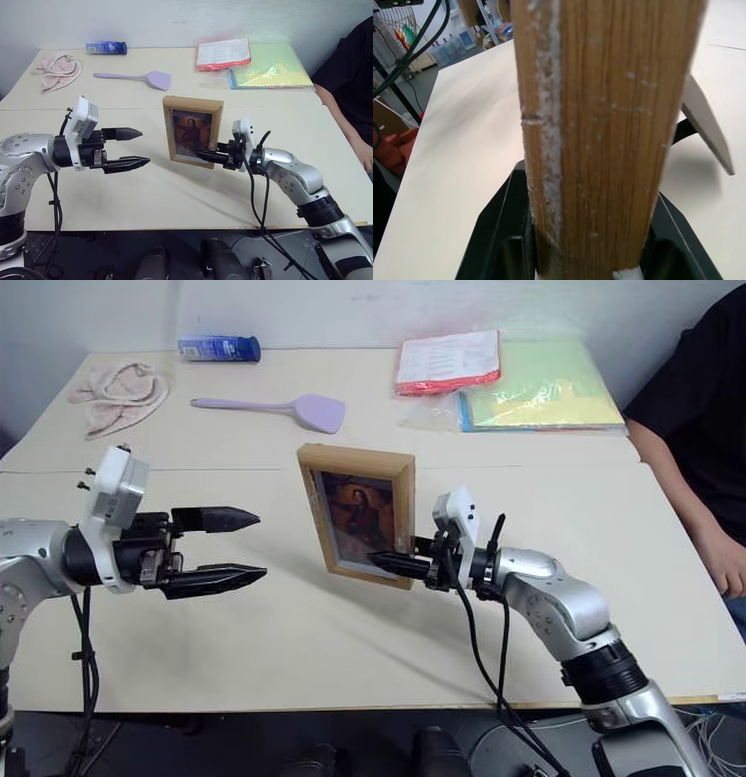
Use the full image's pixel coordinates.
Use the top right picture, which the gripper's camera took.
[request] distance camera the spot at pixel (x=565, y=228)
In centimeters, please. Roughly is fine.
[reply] 6
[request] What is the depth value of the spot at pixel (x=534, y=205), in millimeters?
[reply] 57
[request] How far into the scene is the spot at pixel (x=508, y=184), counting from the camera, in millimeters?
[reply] 70
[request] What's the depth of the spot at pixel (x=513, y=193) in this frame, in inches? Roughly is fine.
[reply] 3
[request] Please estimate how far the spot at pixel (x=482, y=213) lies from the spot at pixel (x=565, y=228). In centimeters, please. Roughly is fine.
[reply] 2
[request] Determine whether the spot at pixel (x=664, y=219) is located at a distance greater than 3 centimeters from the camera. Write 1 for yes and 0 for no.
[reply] 1
